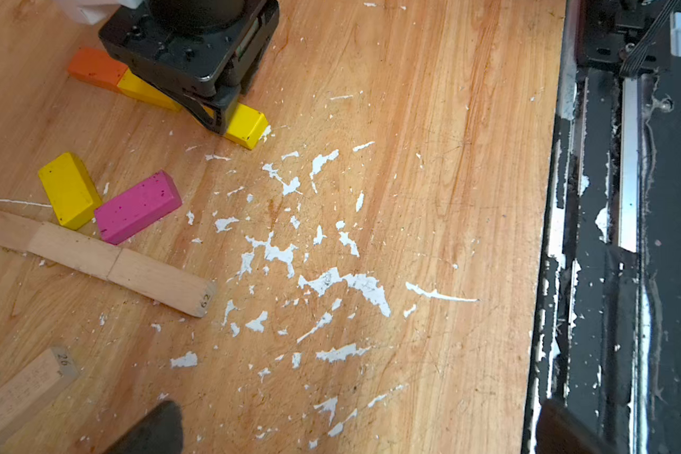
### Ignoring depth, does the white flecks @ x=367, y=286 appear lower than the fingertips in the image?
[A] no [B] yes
[A] no

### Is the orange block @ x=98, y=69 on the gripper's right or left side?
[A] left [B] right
[A] left

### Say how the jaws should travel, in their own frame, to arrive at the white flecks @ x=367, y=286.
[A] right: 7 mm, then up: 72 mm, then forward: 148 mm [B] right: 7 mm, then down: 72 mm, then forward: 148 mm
[B] right: 7 mm, then down: 72 mm, then forward: 148 mm

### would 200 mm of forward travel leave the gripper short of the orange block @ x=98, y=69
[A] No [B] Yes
[B] Yes

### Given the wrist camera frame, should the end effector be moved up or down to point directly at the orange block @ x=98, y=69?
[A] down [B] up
[B] up

